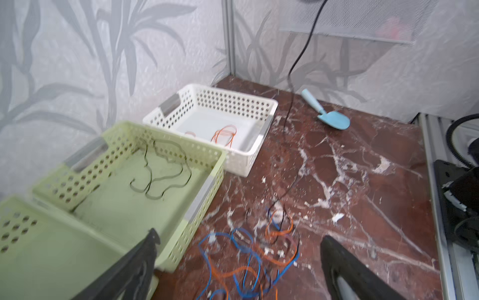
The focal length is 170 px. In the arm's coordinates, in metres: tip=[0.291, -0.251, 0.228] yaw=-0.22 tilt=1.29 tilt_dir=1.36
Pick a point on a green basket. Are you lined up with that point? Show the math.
Green basket: pixel (87, 189)
Where the gripper would land, going straight down: below the image
Gap right in the image ≈ -0.343 m
Gap up in the image ≈ 0.181 m
Image right, in the arm's axes = (cos(yaw), sin(yaw)) = (cos(-0.22), sin(-0.22)) = (0.976, -0.218)
Image up, in the arm's axes = (-sin(yaw), cos(yaw)) = (0.218, 0.976)
Move = gap right · image right + gap up · image up = -0.343 · (0.976, -0.218) + 0.181 · (0.218, 0.976) = (-0.295, 0.251) m
Target = tip + move = (0.291, -0.251) + (-0.295, 0.251) = (-0.004, 0.000) m
Distance to move = √((-0.295)² + 0.251²) = 0.387 m
Lined up (within 0.02 m)? 0.387 ≥ 0.02, so no
